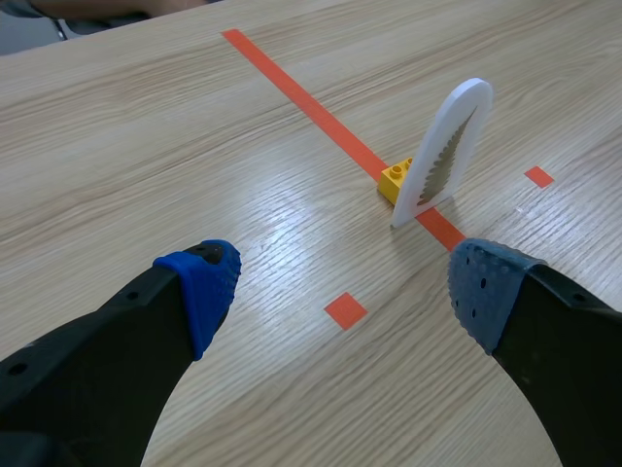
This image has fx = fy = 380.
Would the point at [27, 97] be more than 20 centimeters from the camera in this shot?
yes
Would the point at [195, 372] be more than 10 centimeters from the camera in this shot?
yes
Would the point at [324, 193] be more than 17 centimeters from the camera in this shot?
yes
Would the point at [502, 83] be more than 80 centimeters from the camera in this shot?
no
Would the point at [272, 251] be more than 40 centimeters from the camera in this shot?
no
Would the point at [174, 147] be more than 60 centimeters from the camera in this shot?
no
